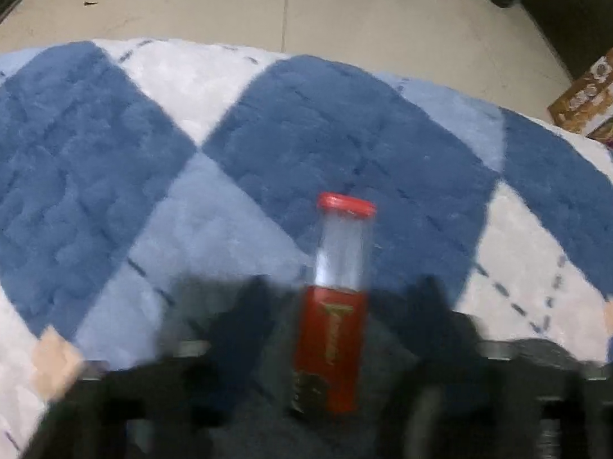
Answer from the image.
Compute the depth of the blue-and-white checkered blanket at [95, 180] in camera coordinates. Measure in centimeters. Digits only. 10.8
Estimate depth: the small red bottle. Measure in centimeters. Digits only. 11.1
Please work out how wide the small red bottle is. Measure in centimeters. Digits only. 2.2
